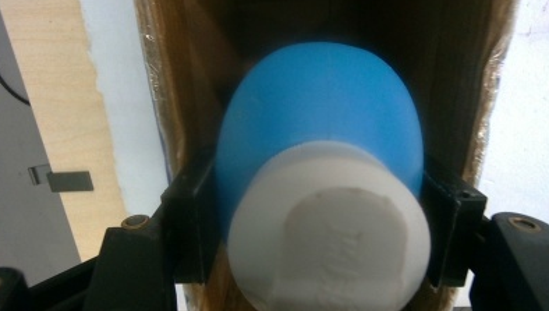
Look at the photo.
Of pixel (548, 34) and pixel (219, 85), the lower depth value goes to pixel (219, 85).
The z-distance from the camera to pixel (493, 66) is 3.3 inches.
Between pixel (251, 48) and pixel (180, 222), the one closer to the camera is pixel (180, 222).
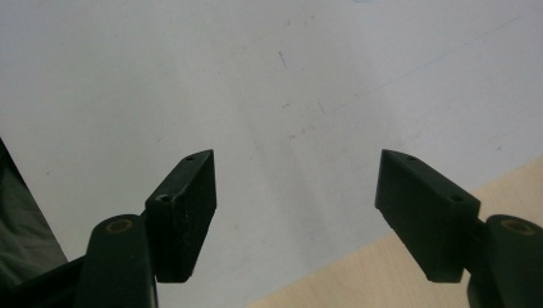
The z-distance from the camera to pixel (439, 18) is 9.7 inches.
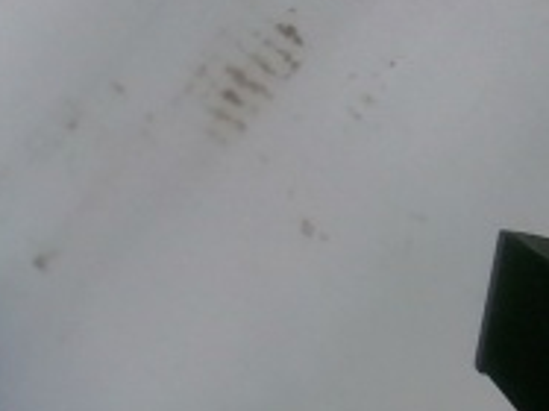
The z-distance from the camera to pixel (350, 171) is 13.8 inches.
